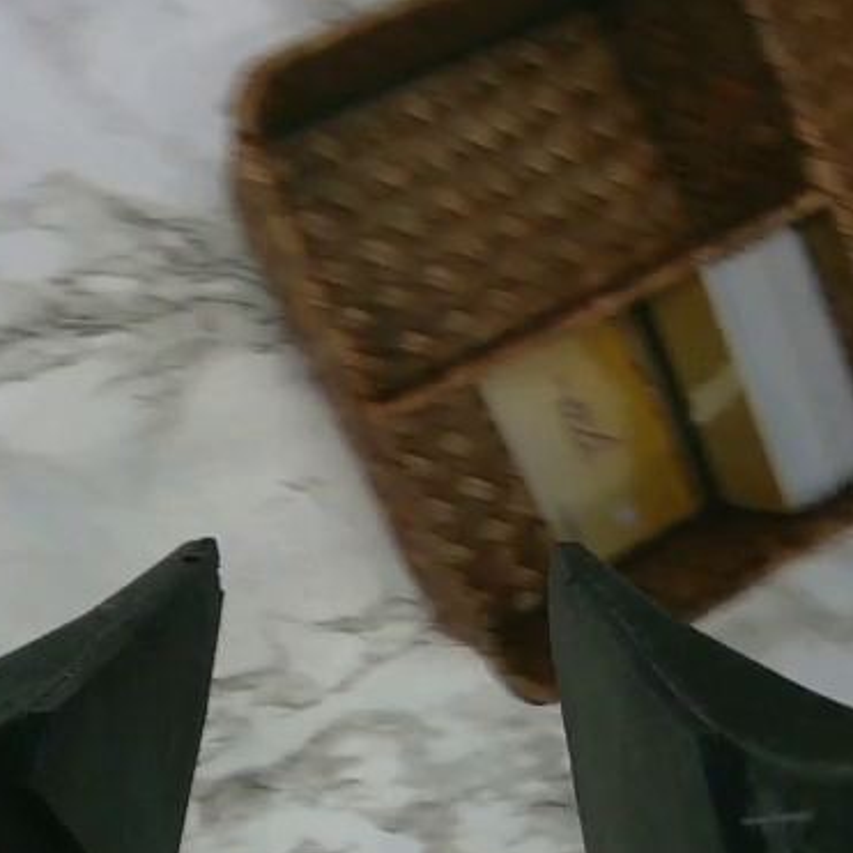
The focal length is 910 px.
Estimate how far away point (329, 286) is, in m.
0.31
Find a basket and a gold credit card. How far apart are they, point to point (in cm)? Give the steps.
Basket: at (509, 152), depth ≈ 32.1 cm
Gold credit card: at (580, 410), depth ≈ 32.7 cm
Difference in the image plane ≈ 9.5 cm
Depth difference = 32.7 − 32.1 = 0.6 cm
Total distance = √(difference in the image plane² + depth difference²) = √(9.5² + 0.6²) = 9.5 cm
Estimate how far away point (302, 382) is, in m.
0.31
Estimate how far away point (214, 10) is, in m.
0.30
